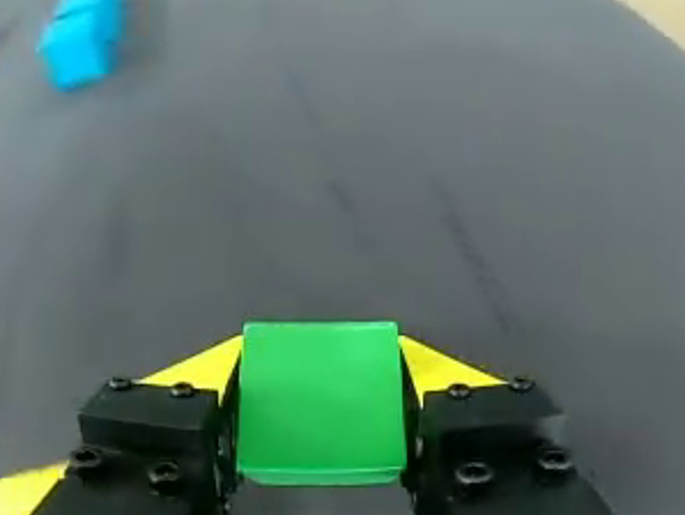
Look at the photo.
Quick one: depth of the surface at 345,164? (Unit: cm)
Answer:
~17.8cm
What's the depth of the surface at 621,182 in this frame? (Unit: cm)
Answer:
~16.1cm
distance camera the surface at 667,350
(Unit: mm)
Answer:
~124mm
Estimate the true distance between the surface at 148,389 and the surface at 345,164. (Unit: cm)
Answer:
~12.1cm
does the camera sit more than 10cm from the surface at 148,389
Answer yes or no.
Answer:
no
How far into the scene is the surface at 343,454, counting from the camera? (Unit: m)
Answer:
~0.085m
